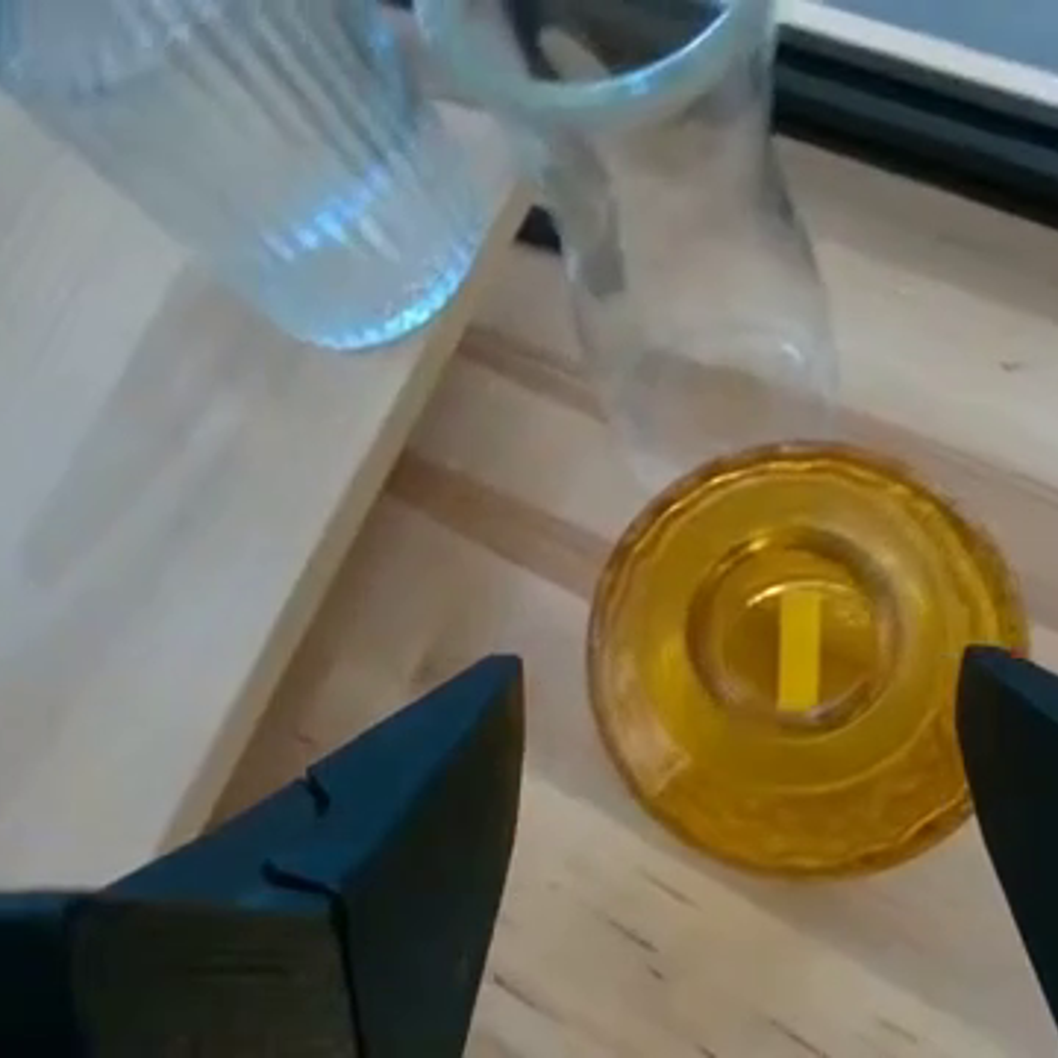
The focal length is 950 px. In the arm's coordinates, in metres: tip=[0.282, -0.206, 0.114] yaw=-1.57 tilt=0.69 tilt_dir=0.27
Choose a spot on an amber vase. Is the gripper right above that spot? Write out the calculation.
Amber vase: pixel (803, 648)
Where the gripper would land: (775, 722)
Gap right in the picture ~ 0.005 m
Gap up in the picture ~ 0.011 m
Picture right, in the arm's axes = (cos(yaw), sin(yaw)) = (cos(-1.57), sin(-1.57)) = (0.001, -1.000)
Picture up, in the arm's axes = (-sin(yaw), cos(yaw)) = (1.000, 0.001)
Move = gap right * picture right + gap up * picture up = 0.005 * (0.001, -1.000) + 0.011 * (1.000, 0.001) = (0.011, -0.005) m
Goal = tip + move = (0.282, -0.206) + (0.011, -0.005) = (0.293, -0.211) m
Length of the move = sqrt(0.011**2 + (-0.005)**2) = 0.012 m
Lined up (within 0.02 m)? 0.012 < 0.02, so yes
